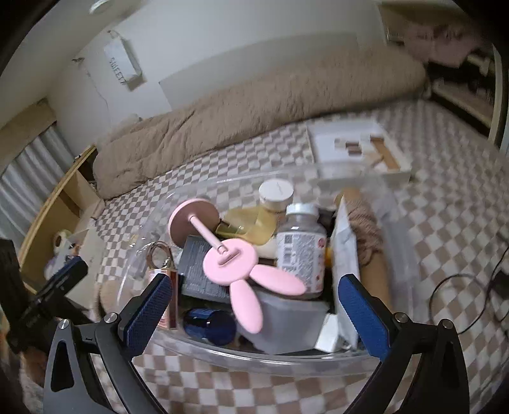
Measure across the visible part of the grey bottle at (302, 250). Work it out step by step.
Actual size ≈ 6.0 cm
Endpoints: (276, 249), (325, 251)
Apparent size = sqrt((325 - 276)^2 + (251 - 249)^2) = 49 px
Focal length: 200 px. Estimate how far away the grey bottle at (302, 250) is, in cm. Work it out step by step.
Depth = focal length * actual size / apparent size = 200 * 6.0 / 49 = 24.5 cm
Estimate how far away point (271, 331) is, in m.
0.19
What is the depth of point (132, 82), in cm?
69.0
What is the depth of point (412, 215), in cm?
34.7
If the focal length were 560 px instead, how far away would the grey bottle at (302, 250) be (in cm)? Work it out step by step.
Depth = focal length * actual size / apparent size = 560 * 6.0 / 49 = 68.6 cm
